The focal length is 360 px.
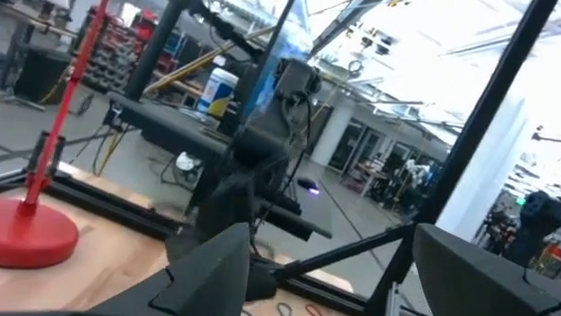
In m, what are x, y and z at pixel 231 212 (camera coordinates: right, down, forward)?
(-0.054, 0.060, 0.397)

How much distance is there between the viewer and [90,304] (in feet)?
1.320

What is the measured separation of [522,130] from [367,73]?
77.80 inches

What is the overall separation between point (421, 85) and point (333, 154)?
1497 millimetres

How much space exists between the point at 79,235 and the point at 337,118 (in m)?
4.457

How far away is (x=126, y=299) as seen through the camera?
62mm

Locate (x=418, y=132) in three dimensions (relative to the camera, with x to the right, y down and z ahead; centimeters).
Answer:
(185.9, -34.1, 475.6)

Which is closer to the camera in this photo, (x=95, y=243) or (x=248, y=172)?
(x=248, y=172)

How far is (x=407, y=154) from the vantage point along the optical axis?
186.50 inches

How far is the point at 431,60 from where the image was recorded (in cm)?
465.2

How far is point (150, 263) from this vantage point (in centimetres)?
52.9

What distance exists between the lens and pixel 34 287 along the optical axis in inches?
15.35

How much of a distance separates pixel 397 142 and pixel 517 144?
4.640ft

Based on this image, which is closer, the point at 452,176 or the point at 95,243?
the point at 95,243

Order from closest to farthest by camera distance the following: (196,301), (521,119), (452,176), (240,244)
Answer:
(196,301) < (240,244) < (452,176) < (521,119)

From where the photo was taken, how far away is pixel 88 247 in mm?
496

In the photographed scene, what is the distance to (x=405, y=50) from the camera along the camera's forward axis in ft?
15.314

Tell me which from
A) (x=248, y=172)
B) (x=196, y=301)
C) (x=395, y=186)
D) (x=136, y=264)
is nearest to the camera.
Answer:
(x=196, y=301)

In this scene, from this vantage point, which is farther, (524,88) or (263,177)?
(524,88)

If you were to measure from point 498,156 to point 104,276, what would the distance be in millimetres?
4261

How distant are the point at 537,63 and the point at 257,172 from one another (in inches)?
176.51

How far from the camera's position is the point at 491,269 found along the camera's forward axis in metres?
0.070

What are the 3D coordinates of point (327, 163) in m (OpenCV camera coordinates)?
(0.641, 0.079, 4.837)
